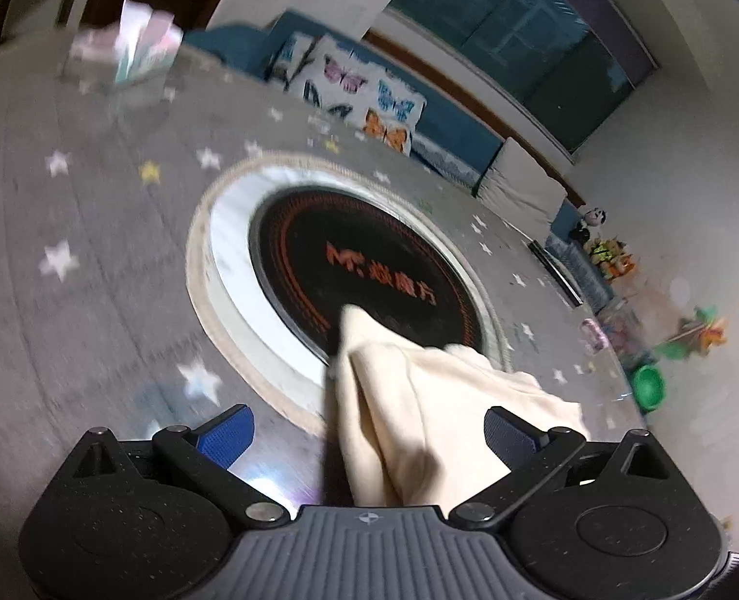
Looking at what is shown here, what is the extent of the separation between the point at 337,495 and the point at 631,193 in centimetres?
285.6

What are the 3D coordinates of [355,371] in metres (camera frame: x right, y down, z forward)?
(-0.008, 0.041, 0.204)

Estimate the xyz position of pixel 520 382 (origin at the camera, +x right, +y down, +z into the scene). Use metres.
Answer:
(0.130, 0.070, 0.285)

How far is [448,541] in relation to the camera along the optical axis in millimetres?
51

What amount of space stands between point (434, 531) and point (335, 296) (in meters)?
0.213

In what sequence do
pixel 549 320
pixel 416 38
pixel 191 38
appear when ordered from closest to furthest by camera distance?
pixel 549 320, pixel 191 38, pixel 416 38

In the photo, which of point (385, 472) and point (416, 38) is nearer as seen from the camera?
point (385, 472)

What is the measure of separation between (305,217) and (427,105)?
1.641 meters

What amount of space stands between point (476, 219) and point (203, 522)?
22.63 inches

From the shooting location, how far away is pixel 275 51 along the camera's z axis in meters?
1.337

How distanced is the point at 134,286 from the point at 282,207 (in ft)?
0.502

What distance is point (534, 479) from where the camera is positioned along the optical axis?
68 mm

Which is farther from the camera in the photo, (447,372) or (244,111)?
(244,111)

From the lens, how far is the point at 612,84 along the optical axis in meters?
2.163

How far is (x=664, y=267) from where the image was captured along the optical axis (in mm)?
1716

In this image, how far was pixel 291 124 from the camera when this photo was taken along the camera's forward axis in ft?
1.333

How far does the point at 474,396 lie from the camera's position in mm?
227

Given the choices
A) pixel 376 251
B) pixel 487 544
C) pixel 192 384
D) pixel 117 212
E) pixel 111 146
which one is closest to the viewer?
pixel 487 544

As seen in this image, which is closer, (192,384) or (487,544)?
(487,544)

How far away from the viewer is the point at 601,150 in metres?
2.394

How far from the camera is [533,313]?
1.494 ft

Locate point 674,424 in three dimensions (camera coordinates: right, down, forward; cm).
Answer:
(168.2, 65.4, 136.4)

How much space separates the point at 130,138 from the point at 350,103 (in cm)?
127.3
